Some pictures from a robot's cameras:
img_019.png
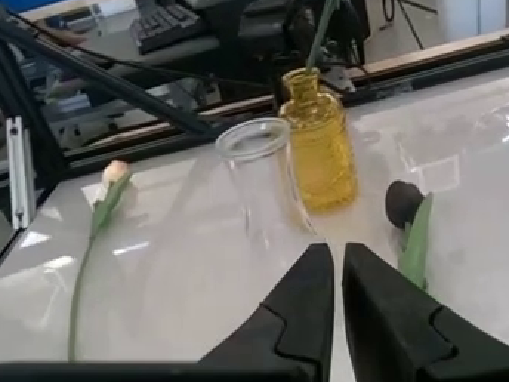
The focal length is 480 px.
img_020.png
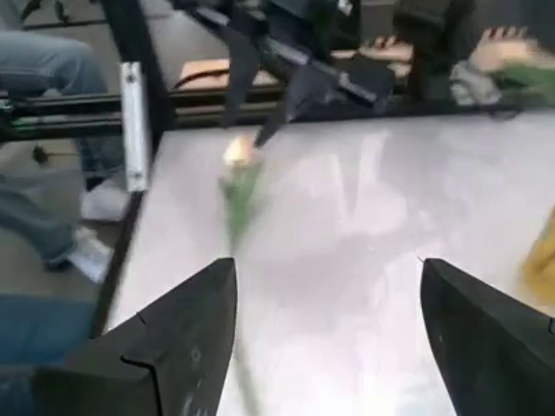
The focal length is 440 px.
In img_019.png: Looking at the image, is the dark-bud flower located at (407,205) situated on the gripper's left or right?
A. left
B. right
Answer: B.
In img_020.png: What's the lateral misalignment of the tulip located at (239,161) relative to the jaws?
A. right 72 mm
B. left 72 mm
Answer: B.
